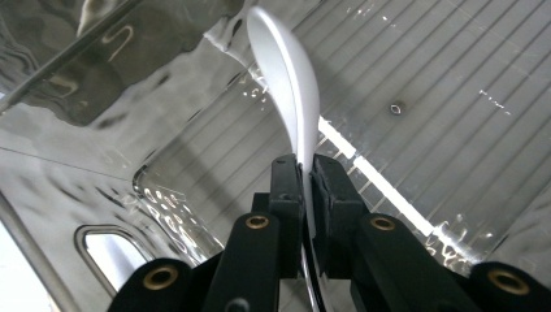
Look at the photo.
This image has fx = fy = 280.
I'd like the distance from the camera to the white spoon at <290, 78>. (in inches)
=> approximately 4 in
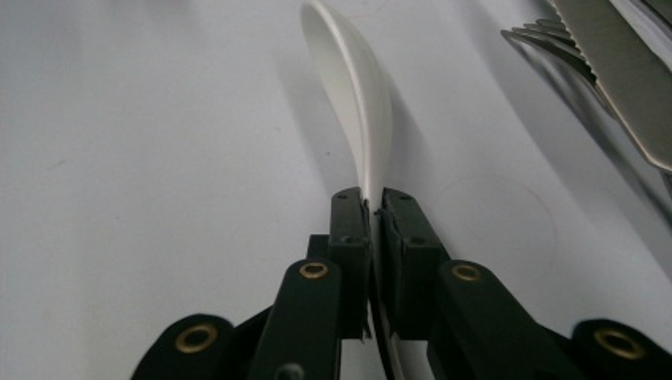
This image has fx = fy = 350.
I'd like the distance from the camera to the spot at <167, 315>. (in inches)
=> approximately 4 in
